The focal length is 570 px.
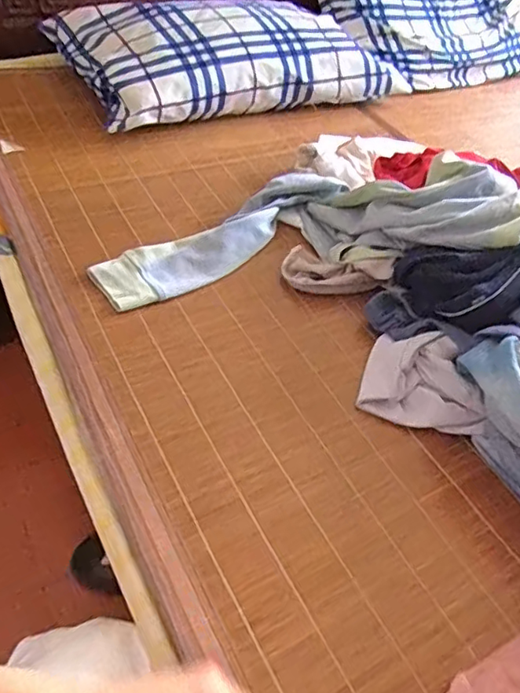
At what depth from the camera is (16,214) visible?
0.822 meters

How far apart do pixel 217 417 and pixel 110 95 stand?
64.4cm

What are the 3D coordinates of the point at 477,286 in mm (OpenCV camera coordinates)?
(245, -68, 619)

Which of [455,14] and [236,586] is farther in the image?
[455,14]

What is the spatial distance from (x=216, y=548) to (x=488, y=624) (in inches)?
9.59

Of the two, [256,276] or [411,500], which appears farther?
[256,276]

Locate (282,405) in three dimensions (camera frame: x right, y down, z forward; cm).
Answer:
(2.6, 6.4, 63.5)

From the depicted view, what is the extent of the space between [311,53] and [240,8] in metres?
0.163

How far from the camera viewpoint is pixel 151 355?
653 mm

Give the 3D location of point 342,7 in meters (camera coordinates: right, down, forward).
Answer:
(0.188, -0.772, 1.236)

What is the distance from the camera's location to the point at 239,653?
468 millimetres

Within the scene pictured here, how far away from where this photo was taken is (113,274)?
730 millimetres

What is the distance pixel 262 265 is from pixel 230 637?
1.511 ft

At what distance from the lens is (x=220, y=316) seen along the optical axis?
2.361 feet

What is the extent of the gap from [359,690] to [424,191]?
577 mm

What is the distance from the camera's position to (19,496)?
130.3 cm

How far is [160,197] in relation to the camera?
0.888m

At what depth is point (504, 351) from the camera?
1.878ft

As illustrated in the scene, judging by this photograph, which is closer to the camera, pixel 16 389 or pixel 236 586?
pixel 236 586

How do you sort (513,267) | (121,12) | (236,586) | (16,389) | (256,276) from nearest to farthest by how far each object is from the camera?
(236,586) → (513,267) → (256,276) → (121,12) → (16,389)

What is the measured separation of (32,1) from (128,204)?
0.559 metres

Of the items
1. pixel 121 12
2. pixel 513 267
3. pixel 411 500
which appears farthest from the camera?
pixel 121 12

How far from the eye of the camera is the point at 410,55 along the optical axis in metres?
1.260
